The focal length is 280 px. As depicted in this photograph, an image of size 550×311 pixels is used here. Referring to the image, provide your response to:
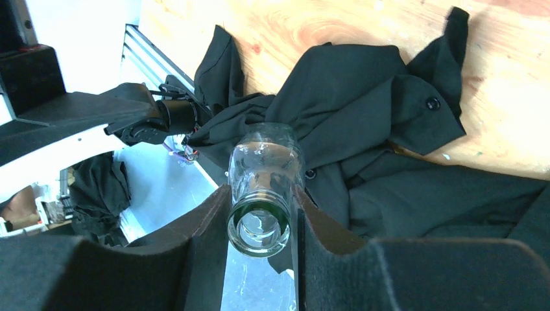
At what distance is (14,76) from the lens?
0.194 metres

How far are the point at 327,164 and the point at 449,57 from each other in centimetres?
14.1

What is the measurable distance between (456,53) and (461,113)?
53 millimetres

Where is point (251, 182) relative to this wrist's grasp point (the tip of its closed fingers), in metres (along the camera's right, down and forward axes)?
(-0.005, -0.004, 0.002)

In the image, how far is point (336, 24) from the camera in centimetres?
31.3

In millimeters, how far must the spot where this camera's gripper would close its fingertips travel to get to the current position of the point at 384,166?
165

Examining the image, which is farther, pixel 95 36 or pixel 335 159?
pixel 95 36

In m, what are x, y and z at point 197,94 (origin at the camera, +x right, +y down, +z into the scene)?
(-0.132, -0.105, 0.492)

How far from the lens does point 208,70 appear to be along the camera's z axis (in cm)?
44.5

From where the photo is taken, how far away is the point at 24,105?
0.206 metres

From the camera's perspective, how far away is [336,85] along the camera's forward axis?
10.95 inches

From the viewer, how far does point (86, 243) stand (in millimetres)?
39

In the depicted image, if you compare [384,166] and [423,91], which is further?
[384,166]

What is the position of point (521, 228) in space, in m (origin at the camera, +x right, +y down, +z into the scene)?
(0.188, 0.056, 0.208)

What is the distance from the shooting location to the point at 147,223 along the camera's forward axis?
74.2cm

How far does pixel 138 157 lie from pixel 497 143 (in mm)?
713

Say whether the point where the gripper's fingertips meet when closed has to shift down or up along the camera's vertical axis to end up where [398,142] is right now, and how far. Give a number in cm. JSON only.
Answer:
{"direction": "up", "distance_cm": 3.0}

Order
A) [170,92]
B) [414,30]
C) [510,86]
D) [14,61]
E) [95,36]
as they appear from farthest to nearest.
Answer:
[95,36] > [170,92] > [414,30] > [510,86] > [14,61]

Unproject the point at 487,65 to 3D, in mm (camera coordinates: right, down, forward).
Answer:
(181, -74, 233)

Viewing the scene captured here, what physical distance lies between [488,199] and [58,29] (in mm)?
746

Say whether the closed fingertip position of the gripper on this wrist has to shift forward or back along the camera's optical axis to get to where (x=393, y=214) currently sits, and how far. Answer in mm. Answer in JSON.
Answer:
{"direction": "forward", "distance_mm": 106}

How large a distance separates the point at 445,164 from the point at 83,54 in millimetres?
718

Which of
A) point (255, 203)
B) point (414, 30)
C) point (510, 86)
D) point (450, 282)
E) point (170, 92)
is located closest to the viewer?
point (450, 282)

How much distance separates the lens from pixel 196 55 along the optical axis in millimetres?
486

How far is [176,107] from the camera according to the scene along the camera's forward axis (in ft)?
1.515

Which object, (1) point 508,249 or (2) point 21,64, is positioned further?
(2) point 21,64

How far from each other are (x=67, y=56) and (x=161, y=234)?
0.695 metres
